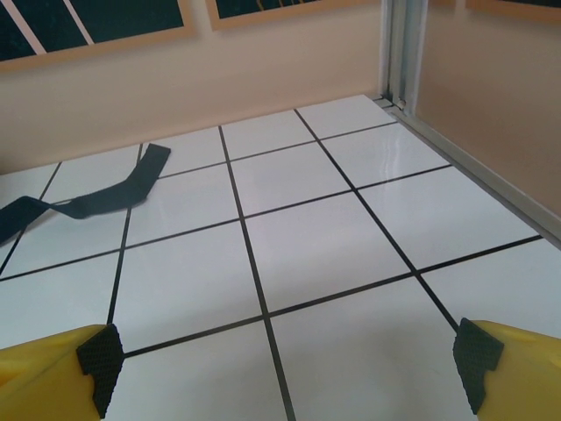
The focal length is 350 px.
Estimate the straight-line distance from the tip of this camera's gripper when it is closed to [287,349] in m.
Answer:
0.109

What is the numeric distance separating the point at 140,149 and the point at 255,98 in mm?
163

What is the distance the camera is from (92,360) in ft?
0.267

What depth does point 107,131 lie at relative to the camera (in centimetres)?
44.4

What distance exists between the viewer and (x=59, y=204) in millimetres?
345

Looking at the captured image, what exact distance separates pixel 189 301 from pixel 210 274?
2.5cm

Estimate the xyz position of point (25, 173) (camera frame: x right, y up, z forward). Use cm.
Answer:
(-30.5, 4.9, 41.1)

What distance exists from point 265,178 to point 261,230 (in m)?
0.075

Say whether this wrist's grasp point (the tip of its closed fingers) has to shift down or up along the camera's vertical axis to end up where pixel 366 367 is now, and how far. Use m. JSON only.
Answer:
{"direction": "down", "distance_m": 0.046}

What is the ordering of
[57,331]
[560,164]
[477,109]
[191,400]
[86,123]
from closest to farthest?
[191,400], [57,331], [560,164], [477,109], [86,123]

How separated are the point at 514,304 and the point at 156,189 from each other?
0.306 metres

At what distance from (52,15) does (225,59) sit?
0.622 feet

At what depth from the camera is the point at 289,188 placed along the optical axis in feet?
1.034

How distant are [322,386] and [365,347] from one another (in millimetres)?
32

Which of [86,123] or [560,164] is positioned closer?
[560,164]

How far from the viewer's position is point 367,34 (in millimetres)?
455

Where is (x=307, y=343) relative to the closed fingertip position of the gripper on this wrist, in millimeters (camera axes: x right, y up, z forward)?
(13, -39, 102)

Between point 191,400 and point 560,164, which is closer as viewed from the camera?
point 191,400

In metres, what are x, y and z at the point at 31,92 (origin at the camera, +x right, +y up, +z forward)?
(-0.292, 0.143, 0.403)

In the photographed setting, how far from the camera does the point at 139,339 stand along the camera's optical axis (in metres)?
0.211

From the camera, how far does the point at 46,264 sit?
277 mm

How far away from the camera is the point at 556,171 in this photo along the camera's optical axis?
0.282 metres

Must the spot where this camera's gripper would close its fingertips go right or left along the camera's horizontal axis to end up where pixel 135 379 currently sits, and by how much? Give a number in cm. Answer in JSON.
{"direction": "left", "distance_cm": 8.3}

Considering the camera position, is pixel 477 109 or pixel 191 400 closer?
pixel 191 400

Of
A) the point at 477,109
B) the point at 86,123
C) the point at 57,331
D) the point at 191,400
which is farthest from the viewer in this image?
the point at 86,123

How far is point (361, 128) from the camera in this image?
0.387m

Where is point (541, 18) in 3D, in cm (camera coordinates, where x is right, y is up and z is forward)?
(21.2, 15.8, 27.9)
